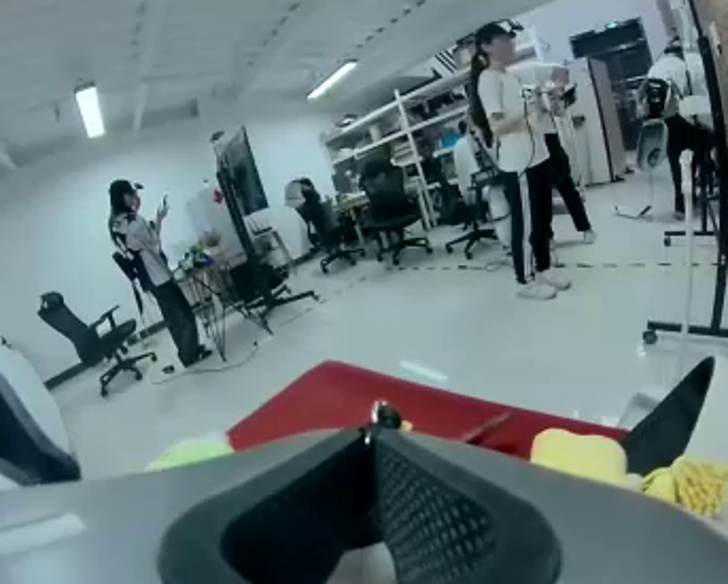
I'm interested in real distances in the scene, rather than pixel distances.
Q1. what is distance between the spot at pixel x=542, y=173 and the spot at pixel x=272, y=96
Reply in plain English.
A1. Looks like 4.49m.

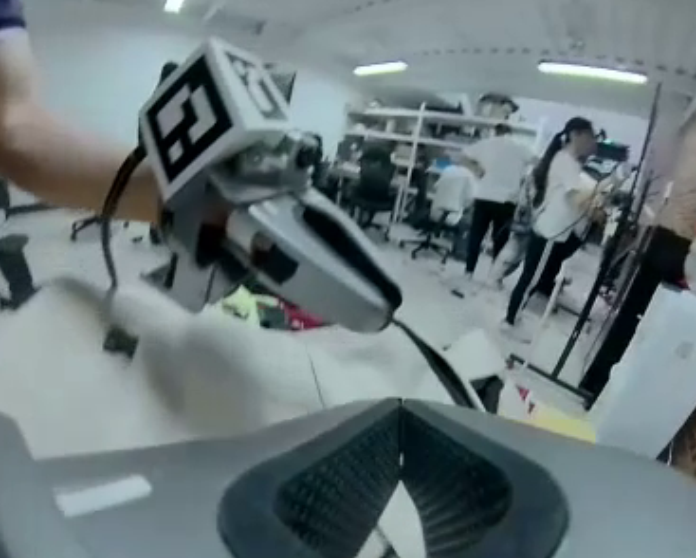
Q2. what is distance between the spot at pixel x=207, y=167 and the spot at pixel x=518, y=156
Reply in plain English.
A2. Looks like 2.81m.

